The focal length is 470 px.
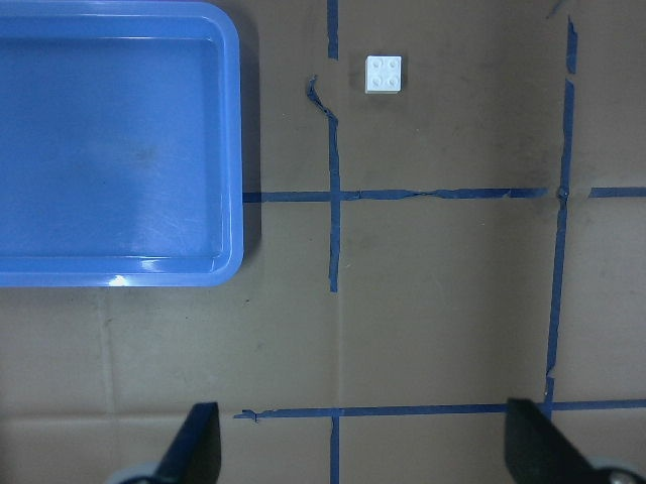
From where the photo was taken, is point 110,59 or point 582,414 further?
point 582,414

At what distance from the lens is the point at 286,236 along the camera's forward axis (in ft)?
1.603

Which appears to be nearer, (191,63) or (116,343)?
(191,63)

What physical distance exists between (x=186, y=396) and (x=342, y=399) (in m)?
0.172

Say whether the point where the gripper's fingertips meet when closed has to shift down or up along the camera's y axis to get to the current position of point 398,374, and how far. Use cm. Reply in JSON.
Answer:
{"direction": "down", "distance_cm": 8.8}

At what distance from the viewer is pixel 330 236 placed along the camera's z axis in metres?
0.490

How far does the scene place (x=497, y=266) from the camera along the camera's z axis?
0.500 m

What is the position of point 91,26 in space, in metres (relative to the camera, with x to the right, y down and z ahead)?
(-0.219, -0.202, 0.437)

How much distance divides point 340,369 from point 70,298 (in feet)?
0.975

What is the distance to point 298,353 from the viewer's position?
0.510m

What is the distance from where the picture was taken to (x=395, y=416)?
20.64 inches

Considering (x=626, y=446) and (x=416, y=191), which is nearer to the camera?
(x=416, y=191)

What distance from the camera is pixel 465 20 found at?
0.459 metres

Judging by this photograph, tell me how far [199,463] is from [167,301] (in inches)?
15.68

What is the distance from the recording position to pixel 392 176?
48.1 cm

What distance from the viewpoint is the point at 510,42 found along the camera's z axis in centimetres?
46.3

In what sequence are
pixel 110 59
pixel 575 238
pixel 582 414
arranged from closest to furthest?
pixel 110 59, pixel 575 238, pixel 582 414

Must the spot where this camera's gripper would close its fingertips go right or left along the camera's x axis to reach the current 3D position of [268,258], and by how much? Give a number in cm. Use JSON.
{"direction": "left", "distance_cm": 7.1}

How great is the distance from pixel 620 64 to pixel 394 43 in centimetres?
23.0

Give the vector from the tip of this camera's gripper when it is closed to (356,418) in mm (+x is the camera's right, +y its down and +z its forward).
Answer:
(24, 140, 364)

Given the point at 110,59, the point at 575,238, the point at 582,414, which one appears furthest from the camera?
the point at 582,414

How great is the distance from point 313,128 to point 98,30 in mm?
222

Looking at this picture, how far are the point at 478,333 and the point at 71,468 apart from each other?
480 mm

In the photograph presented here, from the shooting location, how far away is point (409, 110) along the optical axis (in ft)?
1.546

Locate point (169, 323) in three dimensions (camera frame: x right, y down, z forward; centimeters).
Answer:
(-16.6, 8.7, 50.1)

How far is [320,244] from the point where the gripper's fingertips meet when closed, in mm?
336

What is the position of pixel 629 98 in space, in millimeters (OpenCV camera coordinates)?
(310, -147, 475)
